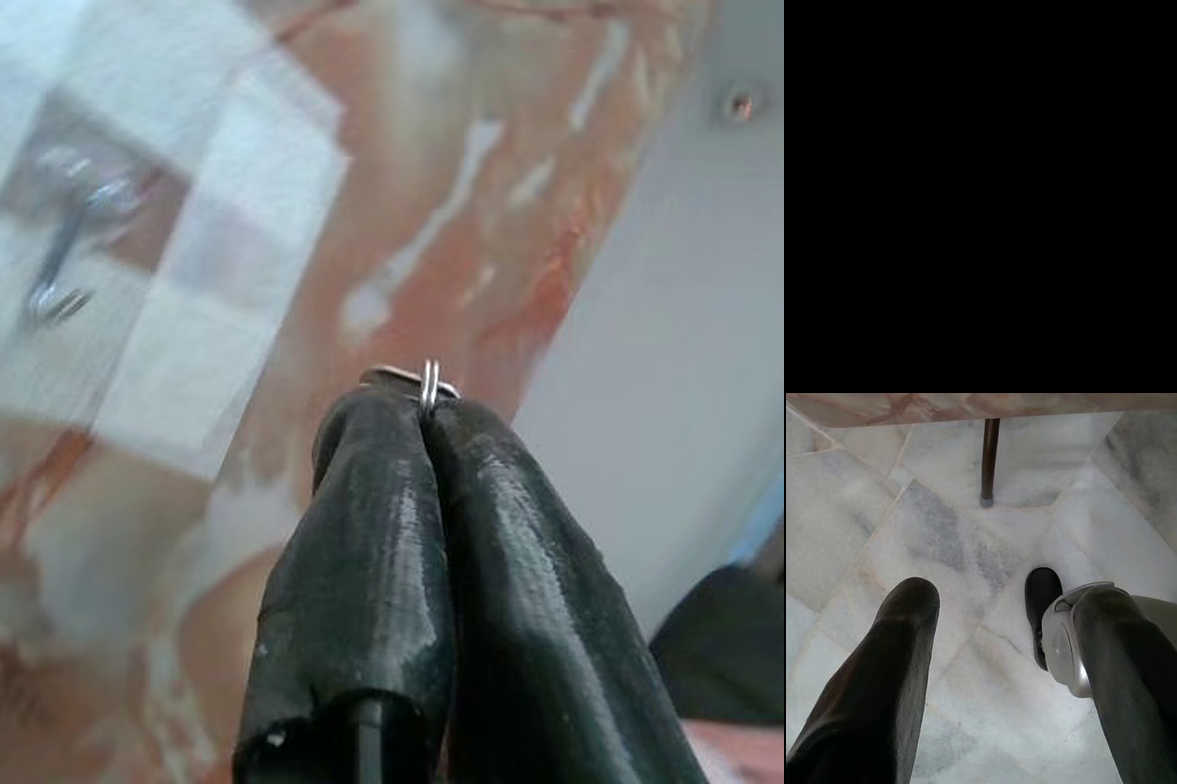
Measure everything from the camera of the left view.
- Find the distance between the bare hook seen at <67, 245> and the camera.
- Roughly 11.0 cm.
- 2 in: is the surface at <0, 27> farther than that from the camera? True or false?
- true
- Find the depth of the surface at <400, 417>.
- Estimated at 8.5 cm.
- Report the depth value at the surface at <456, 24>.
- Maybe 15.2 cm.
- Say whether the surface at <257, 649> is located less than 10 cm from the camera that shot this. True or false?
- true
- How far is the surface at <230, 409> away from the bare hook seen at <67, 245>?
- Around 5.2 cm.
